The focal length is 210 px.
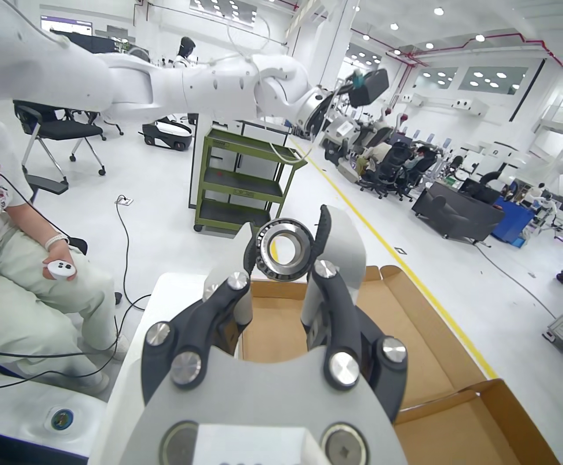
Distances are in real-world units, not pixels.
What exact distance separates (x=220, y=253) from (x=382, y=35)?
6180 mm

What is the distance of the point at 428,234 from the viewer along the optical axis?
2.640m

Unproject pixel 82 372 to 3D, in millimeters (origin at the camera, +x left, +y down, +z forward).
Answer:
(597, 471, 596)

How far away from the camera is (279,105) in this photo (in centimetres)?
38.9

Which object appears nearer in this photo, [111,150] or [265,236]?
[265,236]

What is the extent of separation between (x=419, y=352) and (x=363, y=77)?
54.8cm

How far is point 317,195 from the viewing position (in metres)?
2.748

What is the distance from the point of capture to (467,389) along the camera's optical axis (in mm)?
289

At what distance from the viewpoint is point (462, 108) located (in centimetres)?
425.5

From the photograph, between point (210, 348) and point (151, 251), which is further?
point (151, 251)

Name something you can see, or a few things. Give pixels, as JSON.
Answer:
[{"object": "bearing", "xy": [286, 257]}]

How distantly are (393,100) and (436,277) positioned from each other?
536.8 cm

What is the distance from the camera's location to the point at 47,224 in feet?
2.158

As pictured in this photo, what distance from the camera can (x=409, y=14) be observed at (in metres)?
3.623

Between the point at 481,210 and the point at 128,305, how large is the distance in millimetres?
3575

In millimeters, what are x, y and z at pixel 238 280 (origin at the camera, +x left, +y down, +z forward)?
(15, 24, 85)

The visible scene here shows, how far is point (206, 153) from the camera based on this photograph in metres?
1.390

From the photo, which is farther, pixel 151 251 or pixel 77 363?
pixel 151 251
